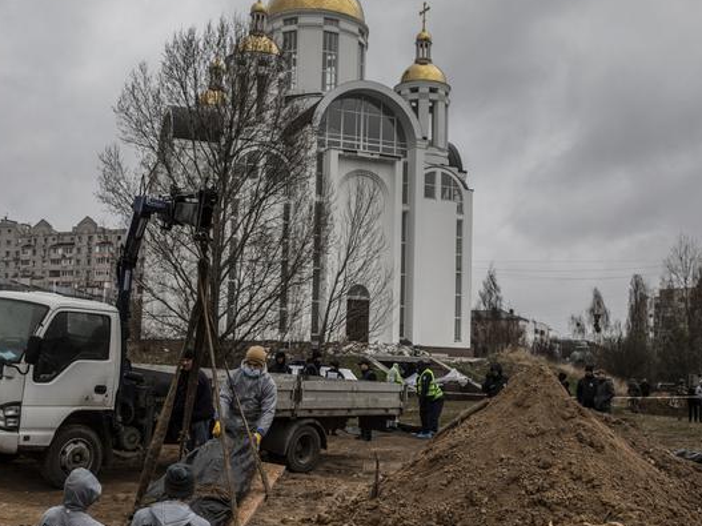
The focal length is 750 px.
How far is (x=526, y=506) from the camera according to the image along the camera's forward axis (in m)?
6.47

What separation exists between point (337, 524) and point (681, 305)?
152 feet

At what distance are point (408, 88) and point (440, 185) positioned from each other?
24.4ft

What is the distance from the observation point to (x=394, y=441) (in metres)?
16.1

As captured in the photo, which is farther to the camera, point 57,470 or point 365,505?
point 57,470

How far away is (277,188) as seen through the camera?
19636 mm

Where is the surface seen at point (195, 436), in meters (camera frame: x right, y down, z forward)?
(-1.96, 2.17, 9.21)

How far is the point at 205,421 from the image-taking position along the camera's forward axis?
365 inches

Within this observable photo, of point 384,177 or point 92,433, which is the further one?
point 384,177

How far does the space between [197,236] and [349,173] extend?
3397 cm

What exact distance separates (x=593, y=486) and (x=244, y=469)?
3.21 m

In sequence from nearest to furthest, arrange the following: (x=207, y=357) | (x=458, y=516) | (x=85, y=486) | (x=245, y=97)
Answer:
(x=85, y=486) → (x=458, y=516) → (x=207, y=357) → (x=245, y=97)

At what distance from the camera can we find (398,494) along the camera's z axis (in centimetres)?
726

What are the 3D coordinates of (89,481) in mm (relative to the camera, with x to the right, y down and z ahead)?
(-1769, 1477, 4923)

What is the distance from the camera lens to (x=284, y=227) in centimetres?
2140

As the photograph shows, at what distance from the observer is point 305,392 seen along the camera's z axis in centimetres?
1100

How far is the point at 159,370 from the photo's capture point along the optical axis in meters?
10.9

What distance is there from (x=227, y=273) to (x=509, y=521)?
1365cm

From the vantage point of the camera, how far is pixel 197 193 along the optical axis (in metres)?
8.08

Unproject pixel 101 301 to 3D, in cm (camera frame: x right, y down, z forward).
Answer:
(-330, 51, 973)

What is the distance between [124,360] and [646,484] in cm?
636

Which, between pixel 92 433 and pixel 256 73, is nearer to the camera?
pixel 92 433

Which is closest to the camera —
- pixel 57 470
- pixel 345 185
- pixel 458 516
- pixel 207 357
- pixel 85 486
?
pixel 85 486
